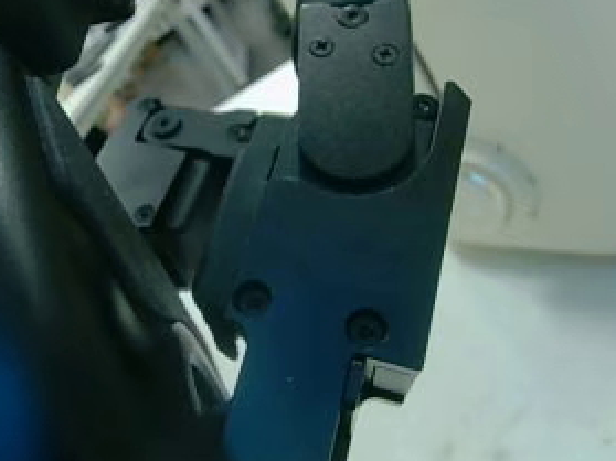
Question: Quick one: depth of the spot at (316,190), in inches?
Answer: 3.4 inches

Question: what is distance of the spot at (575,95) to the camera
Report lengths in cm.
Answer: 19.1 centimeters

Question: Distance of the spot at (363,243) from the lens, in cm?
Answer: 8.3 centimeters

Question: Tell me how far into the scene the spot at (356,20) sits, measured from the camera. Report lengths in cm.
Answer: 9.4 centimeters

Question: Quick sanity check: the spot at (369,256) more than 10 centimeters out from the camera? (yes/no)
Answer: no

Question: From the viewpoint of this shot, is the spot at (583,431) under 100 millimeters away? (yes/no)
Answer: no

